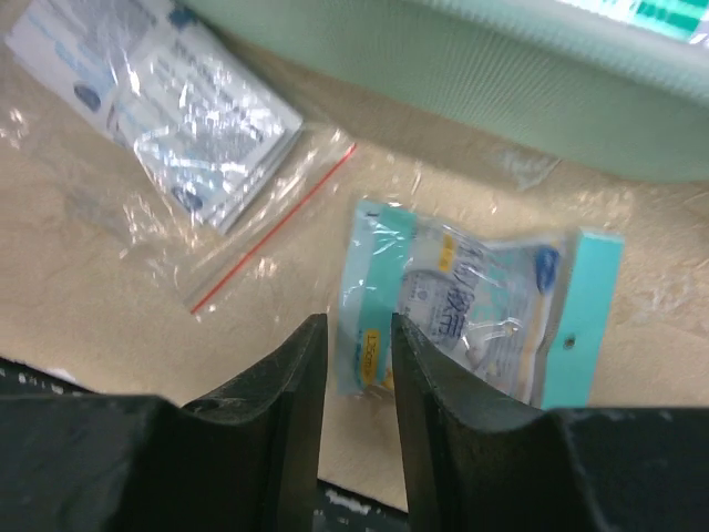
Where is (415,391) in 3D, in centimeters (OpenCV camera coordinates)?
(1.0, 2.2, 8.2)

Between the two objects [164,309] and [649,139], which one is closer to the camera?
[649,139]

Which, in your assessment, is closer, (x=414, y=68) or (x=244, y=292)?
(x=414, y=68)

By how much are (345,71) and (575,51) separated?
8.0cm

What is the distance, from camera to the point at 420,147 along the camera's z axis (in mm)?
153

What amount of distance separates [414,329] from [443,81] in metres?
0.072

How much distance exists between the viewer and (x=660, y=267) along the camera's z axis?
154mm

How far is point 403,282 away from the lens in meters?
0.151

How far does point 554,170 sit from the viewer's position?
0.497 feet

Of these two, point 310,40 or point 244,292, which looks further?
point 244,292

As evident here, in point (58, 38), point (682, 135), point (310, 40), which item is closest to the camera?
point (682, 135)

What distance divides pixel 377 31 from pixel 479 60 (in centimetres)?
2.3

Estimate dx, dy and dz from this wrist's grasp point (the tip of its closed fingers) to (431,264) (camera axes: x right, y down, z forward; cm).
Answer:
(2.5, -2.1, 0.2)

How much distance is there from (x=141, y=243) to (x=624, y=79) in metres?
0.158

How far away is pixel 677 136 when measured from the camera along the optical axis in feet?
0.307

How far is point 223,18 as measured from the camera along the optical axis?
133 millimetres

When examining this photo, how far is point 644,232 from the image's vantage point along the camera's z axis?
0.500 ft

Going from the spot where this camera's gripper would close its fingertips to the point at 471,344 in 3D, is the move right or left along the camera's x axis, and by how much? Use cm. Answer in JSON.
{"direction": "right", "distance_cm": 4.0}

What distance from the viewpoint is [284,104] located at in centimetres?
14.5

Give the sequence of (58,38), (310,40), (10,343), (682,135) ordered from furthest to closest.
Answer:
(10,343)
(58,38)
(310,40)
(682,135)

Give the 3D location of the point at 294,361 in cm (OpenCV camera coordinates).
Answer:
(-1.5, 2.0, 9.7)

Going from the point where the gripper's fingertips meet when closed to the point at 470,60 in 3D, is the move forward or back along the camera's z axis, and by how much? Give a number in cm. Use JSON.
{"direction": "back", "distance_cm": 6.0}

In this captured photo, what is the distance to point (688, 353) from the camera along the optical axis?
0.157 meters

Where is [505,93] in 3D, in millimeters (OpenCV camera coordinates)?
(33, -42, 102)

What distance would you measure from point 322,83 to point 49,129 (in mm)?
103

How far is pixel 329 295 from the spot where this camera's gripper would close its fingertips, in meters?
0.020

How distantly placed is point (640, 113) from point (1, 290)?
21.9cm
